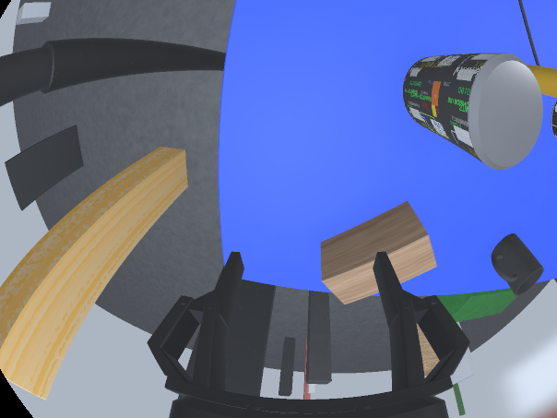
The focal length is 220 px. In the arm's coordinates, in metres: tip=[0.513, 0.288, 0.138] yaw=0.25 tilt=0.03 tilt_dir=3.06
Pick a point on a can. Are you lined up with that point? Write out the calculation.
Can: pixel (478, 104)
Where the gripper would land: (311, 176)
Error right in the picture ≈ 0.088 m
Error up in the picture ≈ 0.095 m
Picture right, in the arm's axes = (cos(yaw), sin(yaw)) = (cos(0.25), sin(0.25)) = (0.969, 0.247)
Picture up, in the arm's axes = (-sin(yaw), cos(yaw)) = (-0.247, 0.969)
Move = error right × picture right + error up × picture up = 0.088 × (0.969, 0.247) + 0.095 × (-0.247, 0.969) = (0.062, 0.114) m
Target = tip + move = (0.513, 0.288) + (0.062, 0.114) = (0.575, 0.402) m
Length of the move = √(0.062² + 0.114²) = 0.130 m
Lined up (within 0.02 m)? 0.130 ≥ 0.02, so no
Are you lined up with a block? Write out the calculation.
Block: pixel (362, 245)
Where the gripper would land: (311, 176)
Error right in the picture ≈ 0.055 m
Error up in the picture ≈ -0.063 m
Picture right, in the arm's axes = (cos(yaw), sin(yaw)) = (cos(0.25), sin(0.25)) = (0.969, 0.247)
Picture up, in the arm's axes = (-sin(yaw), cos(yaw)) = (-0.247, 0.969)
Move = error right × picture right + error up × picture up = 0.055 × (0.969, 0.247) + (-0.063) × (-0.247, 0.969) = (0.069, -0.047) m
Target = tip + move = (0.513, 0.288) + (0.069, -0.047) = (0.582, 0.241) m
Length of the move = √(0.069² + (-0.047)²) = 0.083 m
Lined up (within 0.02 m)? 0.083 ≥ 0.02, so no
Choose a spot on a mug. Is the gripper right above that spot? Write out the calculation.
Mug: pixel (515, 264)
Where the gripper would land: (311, 176)
Error right in the picture ≈ 0.326 m
Error up in the picture ≈ -0.113 m
Picture right, in the arm's axes = (cos(yaw), sin(yaw)) = (cos(0.25), sin(0.25)) = (0.969, 0.247)
Picture up, in the arm's axes = (-sin(yaw), cos(yaw)) = (-0.247, 0.969)
Move = error right × picture right + error up × picture up = 0.326 × (0.969, 0.247) + (-0.113) × (-0.247, 0.969) = (0.344, -0.029) m
Target = tip + move = (0.513, 0.288) + (0.344, -0.029) = (0.857, 0.259) m
Length of the move = √(0.344² + (-0.029)²) = 0.345 m
Lined up (within 0.02 m)? 0.345 ≥ 0.02, so no
